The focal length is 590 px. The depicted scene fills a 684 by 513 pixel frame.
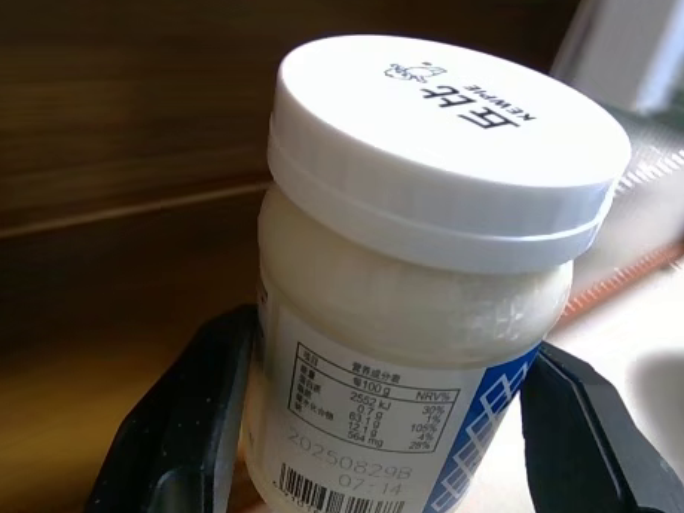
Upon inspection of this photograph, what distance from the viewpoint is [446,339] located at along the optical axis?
0.077 meters

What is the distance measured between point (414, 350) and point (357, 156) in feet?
0.089

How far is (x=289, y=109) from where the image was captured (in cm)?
7.5

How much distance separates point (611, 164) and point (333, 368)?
0.046 m

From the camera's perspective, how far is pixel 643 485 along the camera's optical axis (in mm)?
70

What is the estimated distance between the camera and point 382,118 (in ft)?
0.240

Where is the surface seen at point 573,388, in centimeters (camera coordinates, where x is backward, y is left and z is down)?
(-8.9, -3.6, 2.0)

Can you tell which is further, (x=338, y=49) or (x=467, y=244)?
(x=338, y=49)

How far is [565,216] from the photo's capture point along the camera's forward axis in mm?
69

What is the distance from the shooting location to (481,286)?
7.4cm

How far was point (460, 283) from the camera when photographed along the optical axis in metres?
0.074

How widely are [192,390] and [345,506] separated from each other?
0.038 metres

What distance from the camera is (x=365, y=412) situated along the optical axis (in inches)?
3.42

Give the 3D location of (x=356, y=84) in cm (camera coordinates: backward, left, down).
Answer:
(-8.2, -0.2, -2.4)

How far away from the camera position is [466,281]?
73 mm

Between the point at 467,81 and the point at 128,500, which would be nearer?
the point at 128,500

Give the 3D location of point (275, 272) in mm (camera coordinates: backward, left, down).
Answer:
(-85, 10, 2)

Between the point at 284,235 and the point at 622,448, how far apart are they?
0.177 ft

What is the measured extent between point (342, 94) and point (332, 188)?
0.049 feet

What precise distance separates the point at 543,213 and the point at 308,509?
0.226ft

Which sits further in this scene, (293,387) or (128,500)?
(293,387)
